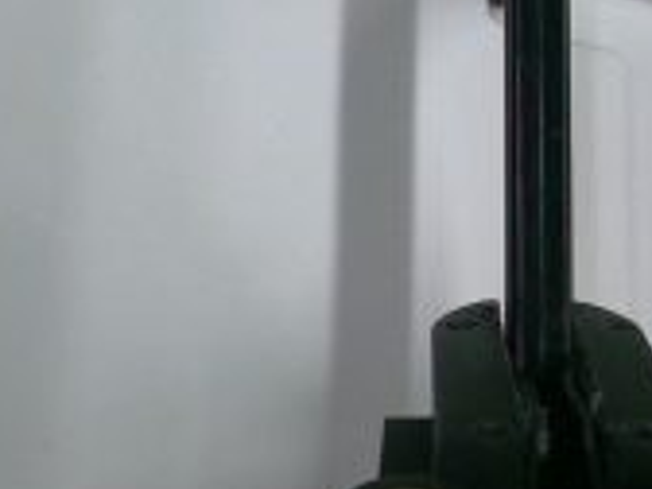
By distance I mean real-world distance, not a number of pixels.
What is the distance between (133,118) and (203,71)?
0.096 feet

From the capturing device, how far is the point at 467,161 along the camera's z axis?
32.6 cm

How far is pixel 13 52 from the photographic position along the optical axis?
0.295 meters

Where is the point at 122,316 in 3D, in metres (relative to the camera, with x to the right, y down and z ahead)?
(-0.064, 0.024, 0.284)

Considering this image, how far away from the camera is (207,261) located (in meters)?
0.294

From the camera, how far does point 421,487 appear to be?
74 mm

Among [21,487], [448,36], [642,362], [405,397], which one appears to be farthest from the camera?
[448,36]

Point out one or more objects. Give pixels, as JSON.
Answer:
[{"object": "thin black handle", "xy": [537, 98]}]

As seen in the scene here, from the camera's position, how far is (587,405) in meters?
0.086

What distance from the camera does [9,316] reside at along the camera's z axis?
27.8cm

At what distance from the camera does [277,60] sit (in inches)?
12.43

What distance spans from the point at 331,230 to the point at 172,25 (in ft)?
0.288

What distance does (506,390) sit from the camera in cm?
8.8

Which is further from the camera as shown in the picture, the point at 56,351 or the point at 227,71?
the point at 227,71

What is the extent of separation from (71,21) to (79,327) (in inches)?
4.00

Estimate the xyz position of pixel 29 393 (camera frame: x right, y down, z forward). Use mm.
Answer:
(-90, 47, 274)

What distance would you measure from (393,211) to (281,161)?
4.4cm

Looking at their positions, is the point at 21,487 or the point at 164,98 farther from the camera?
the point at 164,98
